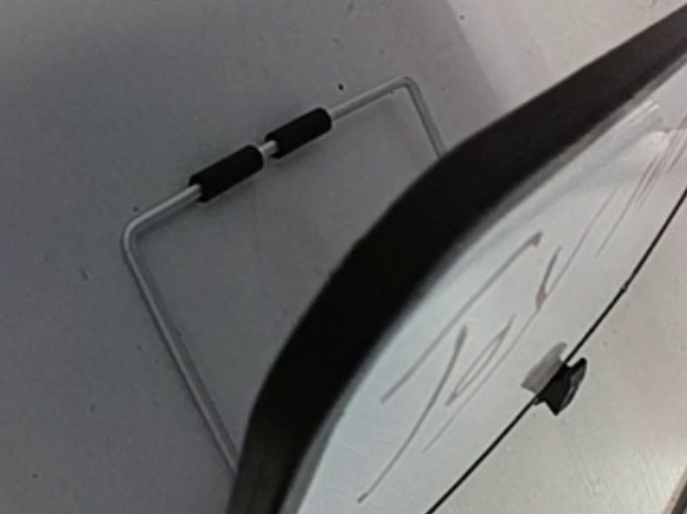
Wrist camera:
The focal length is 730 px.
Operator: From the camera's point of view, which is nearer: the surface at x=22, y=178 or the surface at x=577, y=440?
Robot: surface at x=22, y=178
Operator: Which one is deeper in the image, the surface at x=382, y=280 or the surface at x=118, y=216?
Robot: surface at x=118, y=216
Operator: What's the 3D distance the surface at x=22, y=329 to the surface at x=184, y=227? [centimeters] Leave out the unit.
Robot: 6.5
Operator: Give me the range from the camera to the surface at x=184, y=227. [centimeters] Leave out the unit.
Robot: 23.8
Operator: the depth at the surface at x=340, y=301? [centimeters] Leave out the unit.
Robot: 6.4
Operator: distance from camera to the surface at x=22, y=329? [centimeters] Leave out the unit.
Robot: 19.7
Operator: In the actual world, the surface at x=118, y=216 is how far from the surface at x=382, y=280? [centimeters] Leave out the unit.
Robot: 17.6
